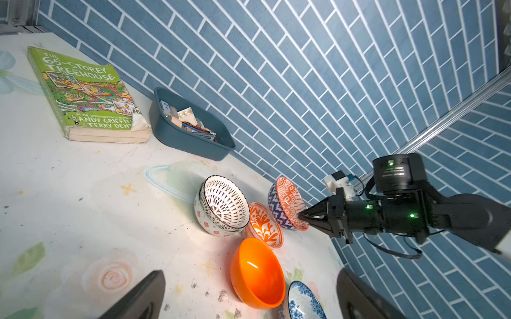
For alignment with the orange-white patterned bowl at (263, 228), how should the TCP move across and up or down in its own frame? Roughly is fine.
Right: 3 centimetres, then down: 23 centimetres
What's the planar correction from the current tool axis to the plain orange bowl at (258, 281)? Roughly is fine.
Right: 2 centimetres, then down: 24 centimetres
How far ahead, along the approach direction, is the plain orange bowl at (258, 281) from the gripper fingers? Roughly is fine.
15 centimetres
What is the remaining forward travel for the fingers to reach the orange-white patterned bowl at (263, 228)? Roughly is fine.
27 centimetres
